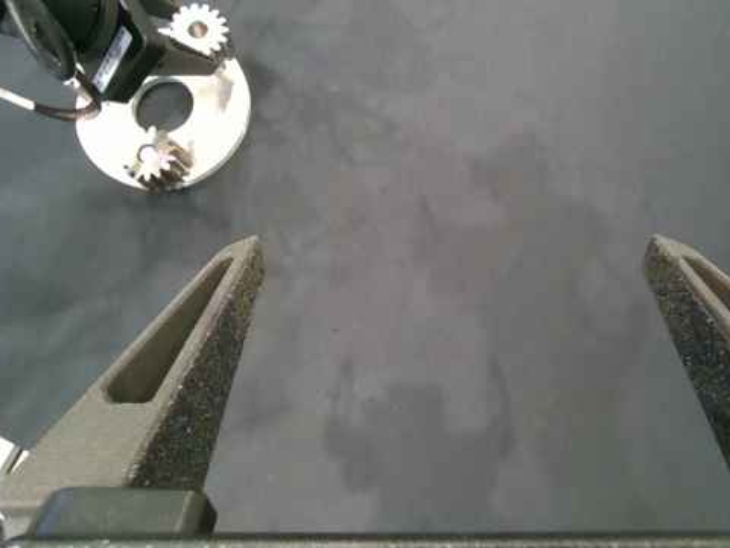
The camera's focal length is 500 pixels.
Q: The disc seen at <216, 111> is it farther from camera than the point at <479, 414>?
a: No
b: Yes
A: b
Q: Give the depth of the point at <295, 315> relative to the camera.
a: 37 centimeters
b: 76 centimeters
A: a
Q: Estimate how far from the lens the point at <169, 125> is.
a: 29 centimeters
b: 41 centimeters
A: b
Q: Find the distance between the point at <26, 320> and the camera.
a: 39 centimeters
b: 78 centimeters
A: a
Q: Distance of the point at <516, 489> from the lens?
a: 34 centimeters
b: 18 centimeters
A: a
